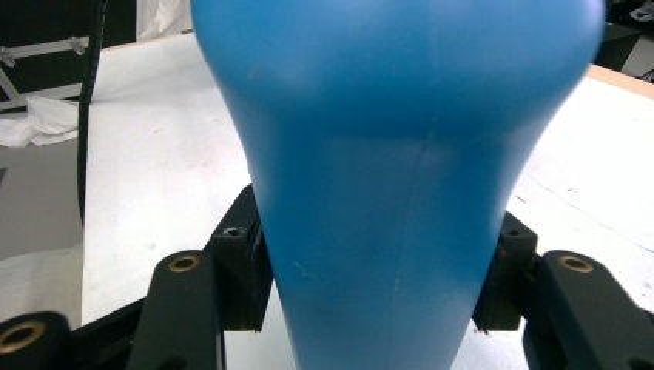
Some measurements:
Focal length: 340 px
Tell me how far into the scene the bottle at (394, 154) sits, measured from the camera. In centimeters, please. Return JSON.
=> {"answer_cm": 4.4}
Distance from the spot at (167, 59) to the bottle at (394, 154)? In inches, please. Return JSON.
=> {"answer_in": 19.7}
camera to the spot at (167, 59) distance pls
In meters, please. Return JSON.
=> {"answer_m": 0.457}
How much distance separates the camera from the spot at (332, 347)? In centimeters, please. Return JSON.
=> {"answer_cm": 7.8}
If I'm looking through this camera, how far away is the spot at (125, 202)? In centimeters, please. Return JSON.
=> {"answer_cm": 24.7}
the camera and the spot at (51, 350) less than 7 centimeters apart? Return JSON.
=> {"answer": true}
